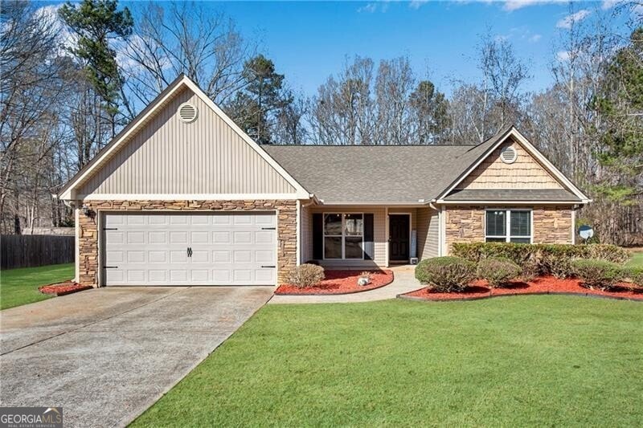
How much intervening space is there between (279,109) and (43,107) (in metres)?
17.0

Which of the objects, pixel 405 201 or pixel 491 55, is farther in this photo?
pixel 491 55

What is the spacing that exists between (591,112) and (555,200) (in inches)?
781

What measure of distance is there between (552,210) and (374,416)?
1300 centimetres

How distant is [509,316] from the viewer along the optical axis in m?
8.02

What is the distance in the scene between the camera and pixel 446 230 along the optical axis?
46.1 ft

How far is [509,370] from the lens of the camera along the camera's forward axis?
16.6 feet

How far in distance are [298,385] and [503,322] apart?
15.6 ft

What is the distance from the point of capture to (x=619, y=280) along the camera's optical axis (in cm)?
1021

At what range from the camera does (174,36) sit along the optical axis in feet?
96.9

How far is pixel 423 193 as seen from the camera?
1574 centimetres

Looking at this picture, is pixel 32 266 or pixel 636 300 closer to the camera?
pixel 636 300

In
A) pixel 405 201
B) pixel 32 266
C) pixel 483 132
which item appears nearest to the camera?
pixel 405 201

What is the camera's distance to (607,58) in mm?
26891

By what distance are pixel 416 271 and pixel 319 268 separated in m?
2.69

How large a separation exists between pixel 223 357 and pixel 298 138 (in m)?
30.9

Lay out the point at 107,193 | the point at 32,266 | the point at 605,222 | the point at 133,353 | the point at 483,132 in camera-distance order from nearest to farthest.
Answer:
the point at 133,353 < the point at 107,193 < the point at 32,266 < the point at 605,222 < the point at 483,132

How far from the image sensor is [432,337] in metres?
6.54

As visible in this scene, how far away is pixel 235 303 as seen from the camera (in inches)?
376

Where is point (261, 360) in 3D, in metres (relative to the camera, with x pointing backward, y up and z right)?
(-5.47, -2.00, -0.82)

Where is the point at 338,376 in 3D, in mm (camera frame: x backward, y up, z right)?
(-4883, -1979, 211)

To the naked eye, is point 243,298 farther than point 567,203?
No

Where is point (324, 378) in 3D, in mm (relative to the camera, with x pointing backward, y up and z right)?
(-4805, -1976, 34)
